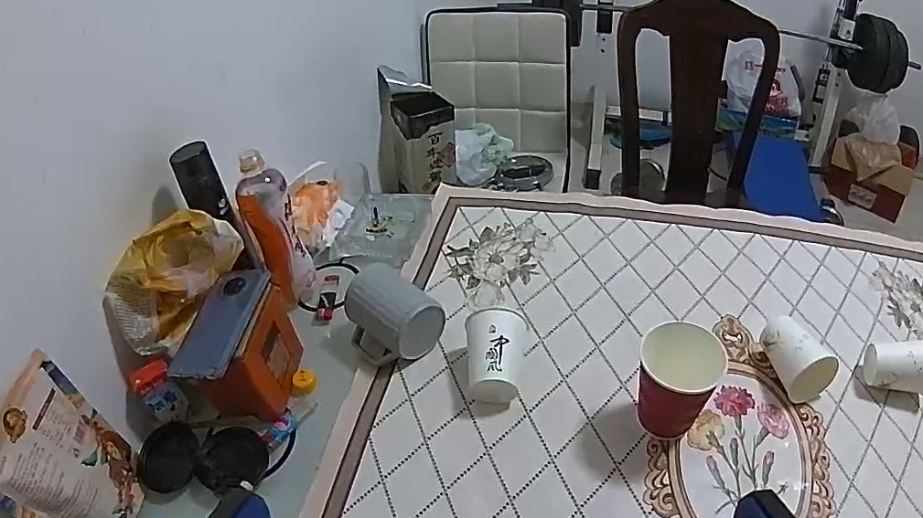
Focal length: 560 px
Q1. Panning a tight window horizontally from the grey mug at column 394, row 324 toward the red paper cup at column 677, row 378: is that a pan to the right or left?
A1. Right.

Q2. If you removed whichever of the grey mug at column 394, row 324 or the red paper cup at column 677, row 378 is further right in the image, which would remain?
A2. The grey mug.

